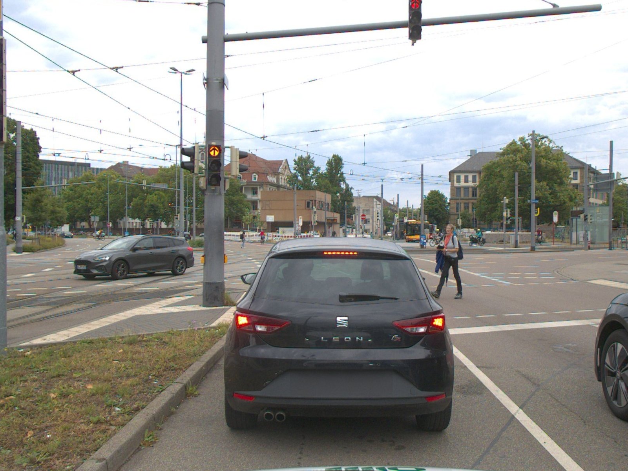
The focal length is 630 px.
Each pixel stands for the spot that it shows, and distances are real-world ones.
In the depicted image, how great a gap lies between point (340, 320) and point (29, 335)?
279 inches

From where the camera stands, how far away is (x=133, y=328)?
10.2 meters

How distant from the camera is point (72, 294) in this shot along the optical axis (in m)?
16.6

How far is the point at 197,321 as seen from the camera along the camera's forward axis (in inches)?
430

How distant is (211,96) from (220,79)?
0.39 m

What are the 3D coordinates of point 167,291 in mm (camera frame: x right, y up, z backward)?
(-4014, -1447, -17587)

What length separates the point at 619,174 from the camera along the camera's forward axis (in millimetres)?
50937

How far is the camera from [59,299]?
15619 millimetres

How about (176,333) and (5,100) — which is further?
(176,333)

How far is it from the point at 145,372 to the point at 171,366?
13.1 inches

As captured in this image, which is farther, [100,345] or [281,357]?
[100,345]

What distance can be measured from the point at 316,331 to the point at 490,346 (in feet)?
16.9

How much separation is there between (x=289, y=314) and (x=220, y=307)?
28.9 ft

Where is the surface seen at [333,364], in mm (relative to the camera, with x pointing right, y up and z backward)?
(131, -815, -4210)

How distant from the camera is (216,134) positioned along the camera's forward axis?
42.8 feet

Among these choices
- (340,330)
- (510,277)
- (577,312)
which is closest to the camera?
(340,330)

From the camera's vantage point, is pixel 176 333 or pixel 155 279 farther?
pixel 155 279

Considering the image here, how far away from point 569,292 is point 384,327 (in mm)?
15212

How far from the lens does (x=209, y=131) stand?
42.6ft

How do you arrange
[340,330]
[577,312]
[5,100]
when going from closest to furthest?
[340,330] → [5,100] → [577,312]

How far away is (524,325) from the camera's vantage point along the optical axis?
10.7 meters

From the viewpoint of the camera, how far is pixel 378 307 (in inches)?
170

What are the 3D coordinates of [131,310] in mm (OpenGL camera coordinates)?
(-3633, -1419, -12794)
